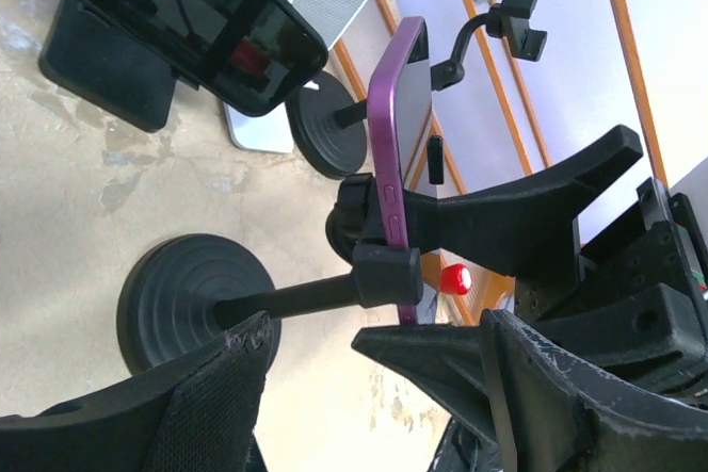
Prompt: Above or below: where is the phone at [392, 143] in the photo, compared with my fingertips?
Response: Above

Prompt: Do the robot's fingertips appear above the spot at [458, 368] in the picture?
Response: Yes

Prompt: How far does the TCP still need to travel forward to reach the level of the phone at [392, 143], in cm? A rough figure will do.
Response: About 2cm

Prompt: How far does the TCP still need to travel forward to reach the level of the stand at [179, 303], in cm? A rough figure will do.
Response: About 7cm

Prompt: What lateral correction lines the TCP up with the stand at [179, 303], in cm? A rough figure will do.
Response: 13cm to the left

